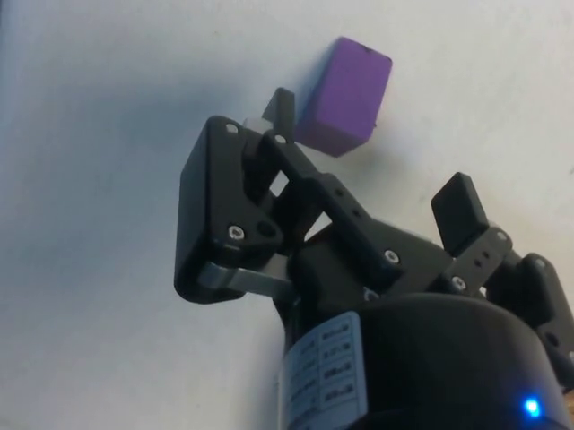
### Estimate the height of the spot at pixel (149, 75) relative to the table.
Approximately 0.0 cm.

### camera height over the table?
Approximately 26.1 cm.

